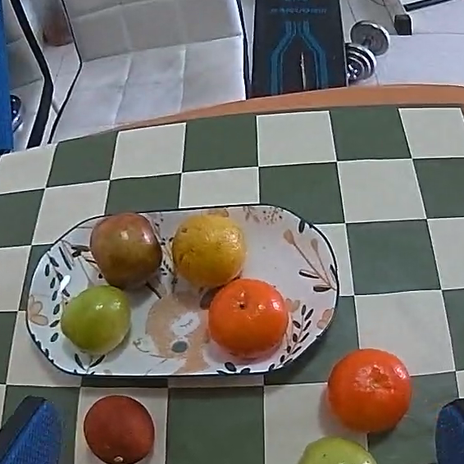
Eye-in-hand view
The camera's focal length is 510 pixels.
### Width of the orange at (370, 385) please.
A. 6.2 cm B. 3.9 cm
A. 6.2 cm

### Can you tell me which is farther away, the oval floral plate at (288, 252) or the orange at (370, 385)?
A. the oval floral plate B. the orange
A. the oval floral plate

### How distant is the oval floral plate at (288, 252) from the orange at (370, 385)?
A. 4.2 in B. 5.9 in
B. 5.9 in

